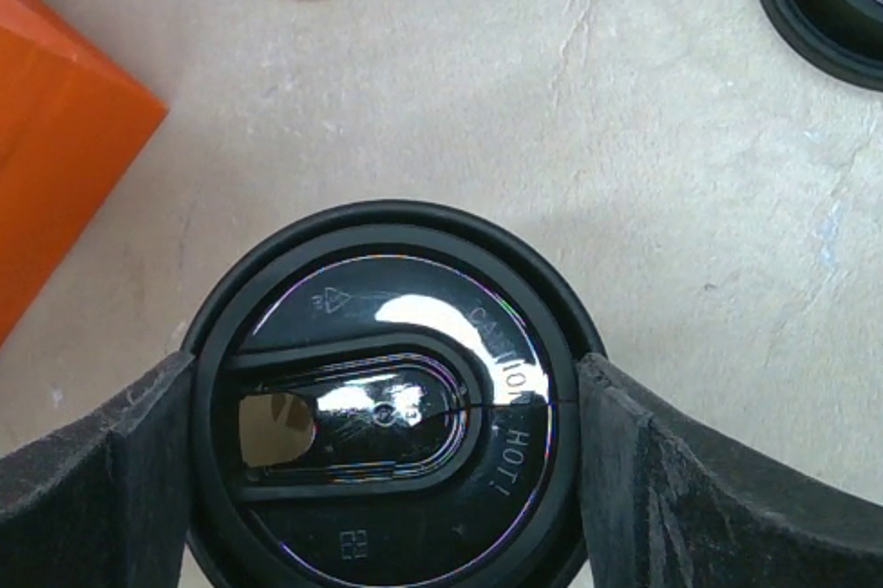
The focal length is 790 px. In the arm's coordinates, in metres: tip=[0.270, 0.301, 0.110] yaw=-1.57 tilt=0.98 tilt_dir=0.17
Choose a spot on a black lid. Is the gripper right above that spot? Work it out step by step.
Black lid: at (389, 337)
Where the gripper would land: (387, 371)
Error right in the image ~ 0.002 m
Error up in the image ~ 0.007 m
Image right, in the arm's axes = (cos(yaw), sin(yaw)) = (cos(-1.57), sin(-1.57)) = (0.001, -1.000)
Image up, in the arm's axes = (-sin(yaw), cos(yaw)) = (1.000, 0.001)
Move = error right * image right + error up * image up = 0.002 * (0.001, -1.000) + 0.007 * (1.000, 0.001) = (0.007, -0.002) m
Target = tip + move = (0.270, 0.301) + (0.007, -0.002) = (0.277, 0.299) m
Length of the move = sqrt(0.007**2 + (-0.002)**2) = 0.007 m
Lined up (within 0.02 m)? 0.007 < 0.02, so yes
